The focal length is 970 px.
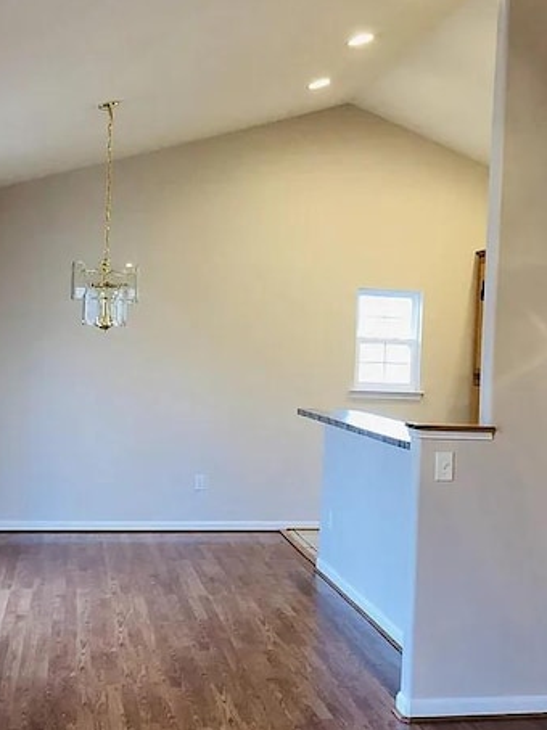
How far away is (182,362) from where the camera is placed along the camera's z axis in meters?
7.42

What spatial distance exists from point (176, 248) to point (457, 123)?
7.51 feet

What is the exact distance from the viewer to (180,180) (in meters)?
7.40

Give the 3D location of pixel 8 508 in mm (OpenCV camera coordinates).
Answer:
(-1946, 1068, 7273)

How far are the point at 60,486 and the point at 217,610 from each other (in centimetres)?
249

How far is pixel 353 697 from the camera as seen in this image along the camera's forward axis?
12.9 ft

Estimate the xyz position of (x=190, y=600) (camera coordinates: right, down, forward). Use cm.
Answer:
(-46, 132, 542)

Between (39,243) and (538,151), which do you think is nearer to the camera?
(538,151)

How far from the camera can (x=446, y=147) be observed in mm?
7719

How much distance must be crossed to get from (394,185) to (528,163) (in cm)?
396

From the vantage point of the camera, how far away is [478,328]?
7.82 metres

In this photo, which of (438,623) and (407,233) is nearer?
(438,623)

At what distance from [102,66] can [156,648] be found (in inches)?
110

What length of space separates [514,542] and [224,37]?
9.23 ft

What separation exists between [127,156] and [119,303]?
1636 mm

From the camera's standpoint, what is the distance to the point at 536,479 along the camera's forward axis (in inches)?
149

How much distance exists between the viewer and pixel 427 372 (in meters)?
7.78

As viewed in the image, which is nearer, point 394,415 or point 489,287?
point 489,287

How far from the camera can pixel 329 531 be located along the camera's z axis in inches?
237

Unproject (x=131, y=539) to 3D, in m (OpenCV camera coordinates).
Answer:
(-1.03, 1.27, 7.09)

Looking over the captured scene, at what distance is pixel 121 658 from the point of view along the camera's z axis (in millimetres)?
4379
